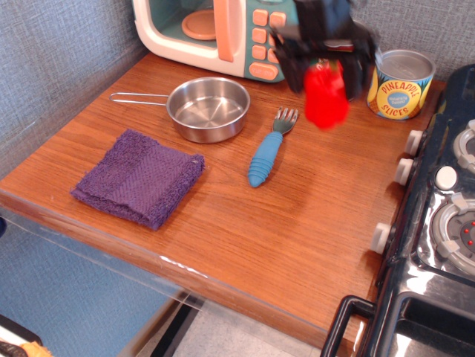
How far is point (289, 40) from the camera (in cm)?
41.5
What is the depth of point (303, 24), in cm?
38.1
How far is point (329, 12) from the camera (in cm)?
36.7
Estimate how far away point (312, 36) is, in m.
0.39
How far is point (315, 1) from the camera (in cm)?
35.8
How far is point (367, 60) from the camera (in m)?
0.38
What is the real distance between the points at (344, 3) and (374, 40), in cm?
4.8
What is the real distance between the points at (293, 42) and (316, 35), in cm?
4.2
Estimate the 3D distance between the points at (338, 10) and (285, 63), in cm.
6.7
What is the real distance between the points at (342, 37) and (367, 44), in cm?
2.2
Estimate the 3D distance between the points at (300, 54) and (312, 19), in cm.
4.7
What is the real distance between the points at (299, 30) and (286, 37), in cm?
3.2
